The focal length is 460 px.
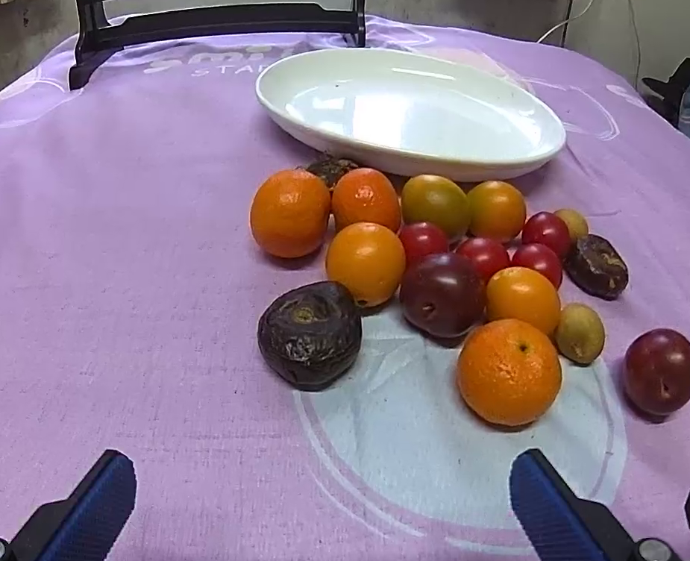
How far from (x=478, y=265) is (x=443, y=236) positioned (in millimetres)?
23

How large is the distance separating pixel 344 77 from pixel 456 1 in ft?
2.831

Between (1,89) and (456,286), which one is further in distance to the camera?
(1,89)

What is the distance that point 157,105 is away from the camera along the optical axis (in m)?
0.375

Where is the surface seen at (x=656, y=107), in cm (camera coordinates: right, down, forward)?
(95.8, -55.9, 110.4)

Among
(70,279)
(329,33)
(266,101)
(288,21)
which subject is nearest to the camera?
(70,279)

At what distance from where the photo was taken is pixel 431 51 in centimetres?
52.5

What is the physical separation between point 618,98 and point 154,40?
615mm

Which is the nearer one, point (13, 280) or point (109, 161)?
point (13, 280)

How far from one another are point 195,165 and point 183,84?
0.543ft

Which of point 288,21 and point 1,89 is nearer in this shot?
point 288,21

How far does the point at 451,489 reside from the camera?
155 millimetres

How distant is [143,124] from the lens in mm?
350

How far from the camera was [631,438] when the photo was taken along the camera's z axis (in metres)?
0.175

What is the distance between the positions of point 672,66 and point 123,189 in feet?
5.203

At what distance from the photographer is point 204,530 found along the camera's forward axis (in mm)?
137

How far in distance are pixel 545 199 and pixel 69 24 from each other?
1.252 metres

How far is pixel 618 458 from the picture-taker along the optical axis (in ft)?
0.547

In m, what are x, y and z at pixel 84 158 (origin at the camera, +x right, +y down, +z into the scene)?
(-0.200, -0.100, 0.309)

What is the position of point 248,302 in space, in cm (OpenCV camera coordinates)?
(-4.6, 1.0, 21.7)

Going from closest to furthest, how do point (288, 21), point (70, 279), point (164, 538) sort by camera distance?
point (164, 538)
point (70, 279)
point (288, 21)

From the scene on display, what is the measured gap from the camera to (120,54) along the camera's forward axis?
526 mm

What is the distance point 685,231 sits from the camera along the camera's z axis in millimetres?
308
